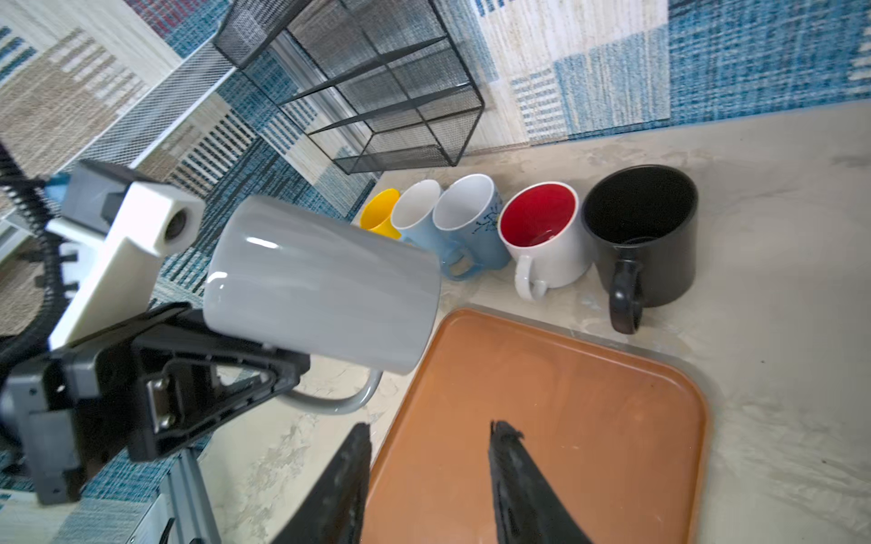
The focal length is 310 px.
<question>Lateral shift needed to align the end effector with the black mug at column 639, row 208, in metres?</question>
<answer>Measured left/right from the fingertips, the black mug at column 639, row 208 sits 0.203 m to the right.</answer>
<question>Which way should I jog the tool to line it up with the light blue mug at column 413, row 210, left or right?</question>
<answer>To reach the light blue mug at column 413, row 210, the hand has to go left.</answer>
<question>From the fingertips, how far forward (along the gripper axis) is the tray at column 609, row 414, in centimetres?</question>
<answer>The fingertips would draw level with the tray at column 609, row 414 after a forward move of 11.8 cm.</answer>
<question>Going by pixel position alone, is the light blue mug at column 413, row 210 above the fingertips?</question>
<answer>Yes.</answer>
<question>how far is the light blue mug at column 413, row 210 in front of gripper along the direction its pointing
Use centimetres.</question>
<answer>For the fingertips to be even with the light blue mug at column 413, row 210, the arm must advance 38.5 cm.</answer>
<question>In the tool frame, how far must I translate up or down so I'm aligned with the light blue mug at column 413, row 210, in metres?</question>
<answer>The up/down offset of the light blue mug at column 413, row 210 from the tool axis, in the tool frame, is 0.047 m down.</answer>
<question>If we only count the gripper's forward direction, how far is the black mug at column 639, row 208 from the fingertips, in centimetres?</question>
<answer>Moving straight along its axis, the tool tip reaches the level of the black mug at column 639, row 208 after 22.0 cm.</answer>
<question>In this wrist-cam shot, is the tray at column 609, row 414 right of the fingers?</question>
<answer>yes</answer>
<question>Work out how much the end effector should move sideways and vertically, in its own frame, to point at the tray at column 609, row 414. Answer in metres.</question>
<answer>In the gripper's frame, pointing the fingers straight at the tray at column 609, row 414 calls for a shift of 0.156 m to the right and 0.136 m down.</answer>
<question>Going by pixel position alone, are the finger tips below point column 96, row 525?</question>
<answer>No.</answer>
